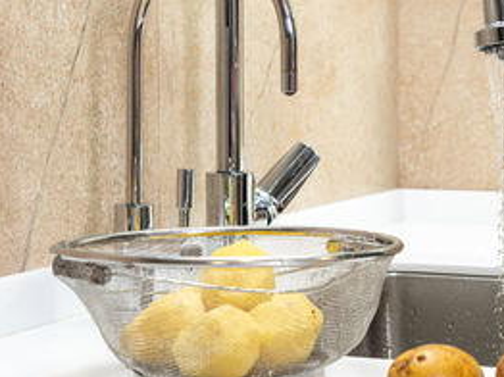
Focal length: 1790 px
The point at (10, 129) from the metal colander at pixel (181, 266), distance (feet)?
1.0 feet

Please tell me the depth of the colander rim as seen from the camera. Use feet.
3.9 feet

The point at (464, 285) or the metal colander, farther from camera?
the point at (464, 285)

camera to the point at (435, 374) distance pls
Use feet.
3.9 feet

Need depth of the point at (10, 129) from the camera. Use feet.
4.7 feet

Using depth, how far is the colander rim at pixel (231, 262) from the point at (464, 285) (feet)?
2.2 feet

What distance is there between the point at (435, 374) and the point at (251, 306) (feet)?
0.5 feet

